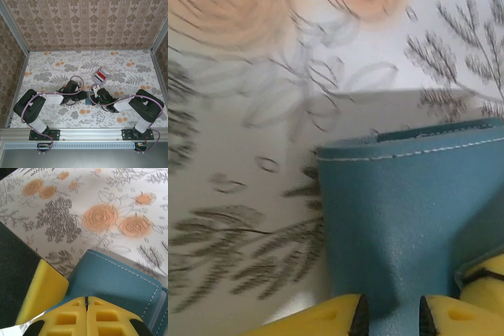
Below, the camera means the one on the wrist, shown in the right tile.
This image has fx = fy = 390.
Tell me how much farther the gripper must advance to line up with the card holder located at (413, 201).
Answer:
Only counting the approach direction, the card holder located at (413, 201) is forward of the fingertip plane by 1.7 centimetres.
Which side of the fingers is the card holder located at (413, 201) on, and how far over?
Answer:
For the fingers to line up with the card holder located at (413, 201), the hand should shift 0.5 centimetres to the right.
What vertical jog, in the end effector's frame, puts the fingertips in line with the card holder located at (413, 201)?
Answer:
In the wrist view, the vertical jog that puts the tool tip in line with the card holder located at (413, 201) is 2.1 centimetres up.
